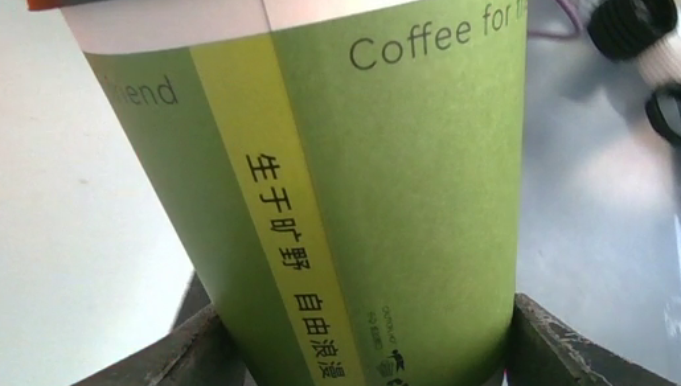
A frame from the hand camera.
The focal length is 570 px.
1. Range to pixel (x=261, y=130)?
about 75 mm
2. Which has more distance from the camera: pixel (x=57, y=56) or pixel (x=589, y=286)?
pixel (x=589, y=286)
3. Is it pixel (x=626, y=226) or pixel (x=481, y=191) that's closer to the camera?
pixel (x=481, y=191)
